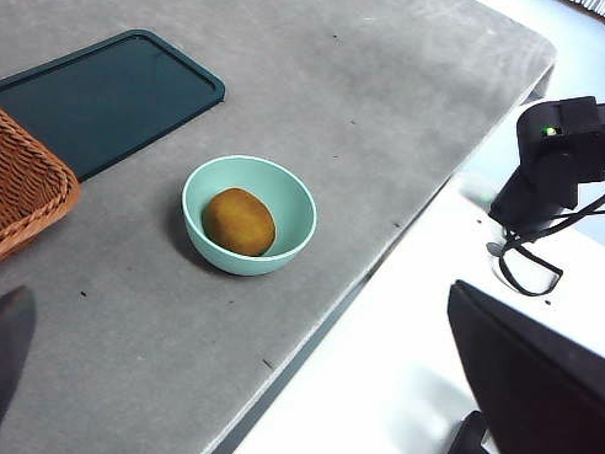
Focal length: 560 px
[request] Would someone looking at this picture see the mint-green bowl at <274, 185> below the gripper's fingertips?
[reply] No.
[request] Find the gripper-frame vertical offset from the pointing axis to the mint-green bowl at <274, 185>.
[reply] Move the gripper 0.14 metres down.
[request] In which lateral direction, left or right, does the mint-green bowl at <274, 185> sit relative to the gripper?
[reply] For the mint-green bowl at <274, 185>, it's right.
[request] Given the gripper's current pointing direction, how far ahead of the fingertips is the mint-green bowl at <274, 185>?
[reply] 0.39 metres forward.
